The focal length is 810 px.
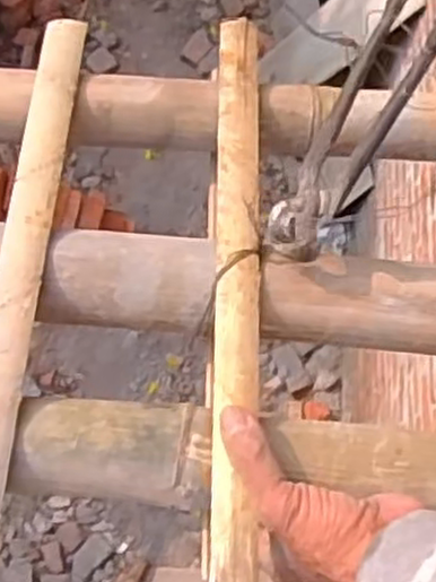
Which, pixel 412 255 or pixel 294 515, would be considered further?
pixel 412 255

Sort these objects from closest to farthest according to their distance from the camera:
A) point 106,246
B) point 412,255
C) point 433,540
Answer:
point 433,540, point 106,246, point 412,255

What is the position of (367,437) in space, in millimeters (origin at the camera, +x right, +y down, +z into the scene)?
(93, 92, 508)

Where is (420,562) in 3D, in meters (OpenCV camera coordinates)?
(0.100, 0.134, 0.402)

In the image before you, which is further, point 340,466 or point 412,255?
point 412,255

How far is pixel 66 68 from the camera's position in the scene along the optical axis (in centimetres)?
58.4

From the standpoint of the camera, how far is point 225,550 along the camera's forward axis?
1.501 feet

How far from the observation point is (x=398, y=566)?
41.1cm

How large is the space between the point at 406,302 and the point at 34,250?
0.808 ft

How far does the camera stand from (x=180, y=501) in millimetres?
484

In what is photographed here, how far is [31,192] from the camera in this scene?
53.5 centimetres

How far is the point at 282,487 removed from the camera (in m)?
0.457

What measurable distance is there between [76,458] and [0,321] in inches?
3.84

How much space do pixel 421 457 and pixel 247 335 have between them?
0.130 m

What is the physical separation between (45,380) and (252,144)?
980 mm

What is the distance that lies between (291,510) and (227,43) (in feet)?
1.108

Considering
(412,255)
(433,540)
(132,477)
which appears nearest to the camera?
(433,540)

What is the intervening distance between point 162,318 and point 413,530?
0.208 meters

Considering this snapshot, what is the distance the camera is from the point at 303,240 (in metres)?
0.520

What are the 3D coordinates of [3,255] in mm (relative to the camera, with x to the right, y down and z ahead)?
(-138, -23, 513)

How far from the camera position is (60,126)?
0.562m

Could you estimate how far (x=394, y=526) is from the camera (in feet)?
1.439

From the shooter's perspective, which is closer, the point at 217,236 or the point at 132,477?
the point at 132,477
